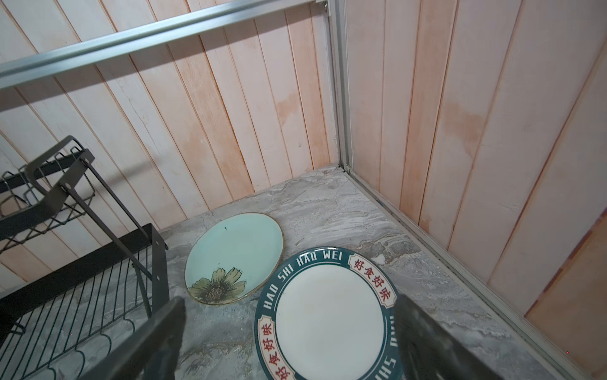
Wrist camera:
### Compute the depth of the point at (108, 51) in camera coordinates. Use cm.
37.8 centimeters

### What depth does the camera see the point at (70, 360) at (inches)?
13.3 inches

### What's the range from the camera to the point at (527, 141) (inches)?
9.1 inches

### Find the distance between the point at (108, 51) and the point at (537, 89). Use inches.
23.9 inches

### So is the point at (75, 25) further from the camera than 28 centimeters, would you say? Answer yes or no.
yes

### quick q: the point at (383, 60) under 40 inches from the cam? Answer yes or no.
yes

